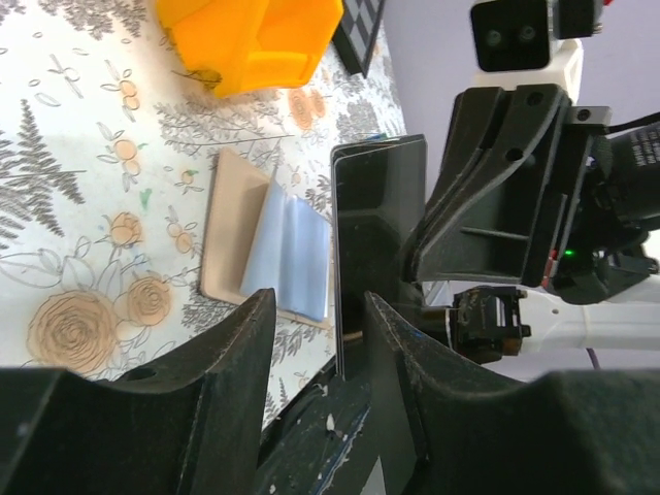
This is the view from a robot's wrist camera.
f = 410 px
[INFO] the yellow bin at <209, 31> ahead of fingertips along the gripper's pointing direction: 172 millimetres.
[INFO] the yellow bin at <209, 31> offset from gripper (L/R): Left 66 millimetres.
